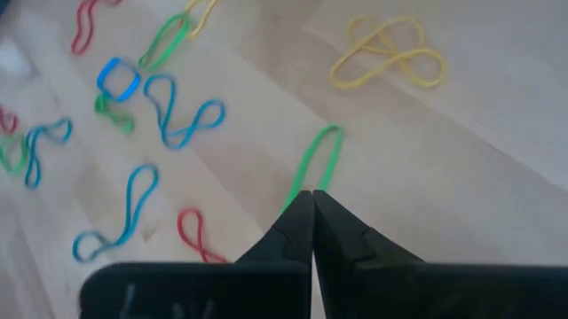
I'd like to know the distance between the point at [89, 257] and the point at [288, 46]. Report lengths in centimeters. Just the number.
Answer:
28.8
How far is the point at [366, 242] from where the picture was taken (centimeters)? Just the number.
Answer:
6.6
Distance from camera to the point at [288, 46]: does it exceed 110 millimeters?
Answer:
yes
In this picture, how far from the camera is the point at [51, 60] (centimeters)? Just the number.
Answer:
39.7
